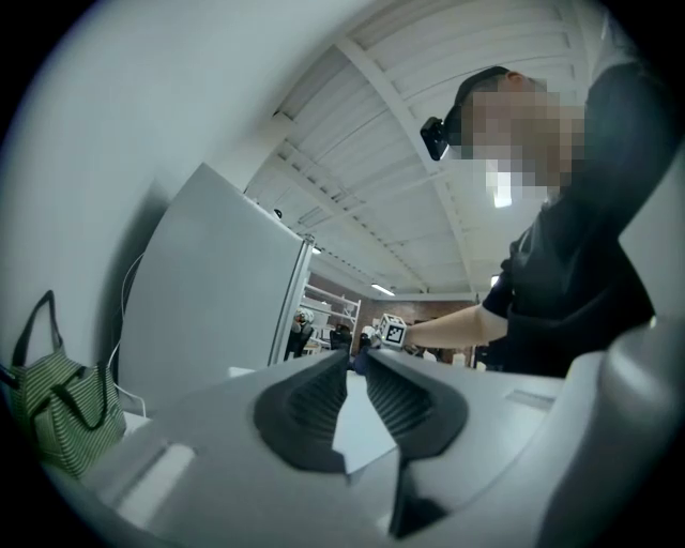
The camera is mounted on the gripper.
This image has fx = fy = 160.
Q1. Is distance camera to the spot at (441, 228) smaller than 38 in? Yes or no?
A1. No

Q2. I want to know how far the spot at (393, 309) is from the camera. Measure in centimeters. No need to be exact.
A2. About 428 cm.

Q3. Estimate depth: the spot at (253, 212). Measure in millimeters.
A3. Its depth is about 519 mm.

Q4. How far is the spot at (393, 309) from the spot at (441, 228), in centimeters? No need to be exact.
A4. Around 259 cm.

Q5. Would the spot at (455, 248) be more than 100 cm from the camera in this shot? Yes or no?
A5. Yes

